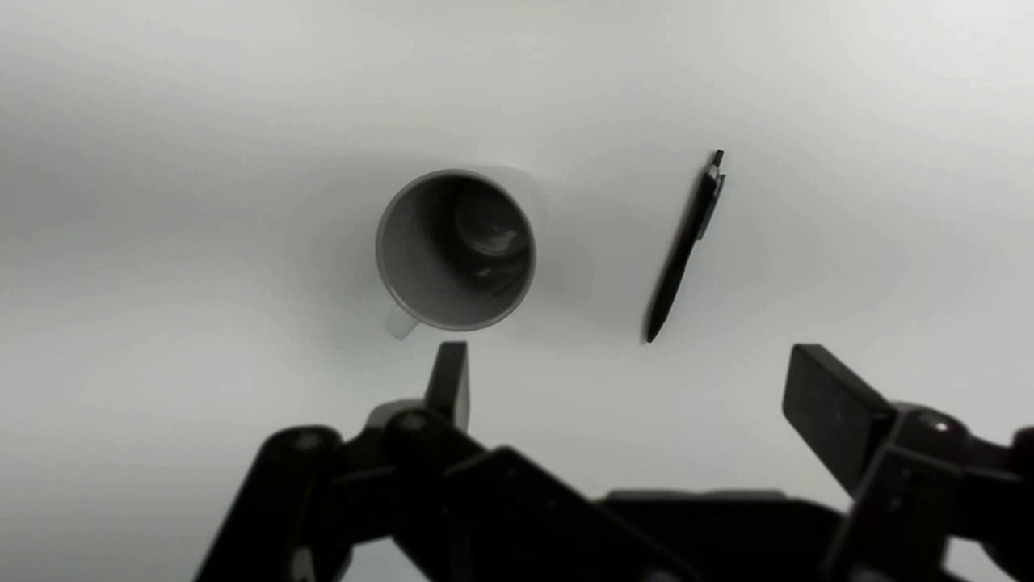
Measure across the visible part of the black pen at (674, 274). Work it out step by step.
Actual span ≈ 14.0 cm
Endpoints: (647, 341), (723, 154)
Span in pixels = √((723 − 647)² + (341 − 154)²) = 202 px
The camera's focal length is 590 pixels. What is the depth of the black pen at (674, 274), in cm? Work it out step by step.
Distance = focal length × actual span ÷ span in pixels = 590 × 14.0 ÷ 202 = 40.9 cm
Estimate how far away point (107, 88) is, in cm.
43.4
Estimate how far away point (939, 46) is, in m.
0.360
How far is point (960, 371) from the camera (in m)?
0.414
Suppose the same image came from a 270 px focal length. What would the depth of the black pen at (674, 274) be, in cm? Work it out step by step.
Distance = focal length × actual span ÷ span in pixels = 270 × 14.0 ÷ 202 = 18.7 cm
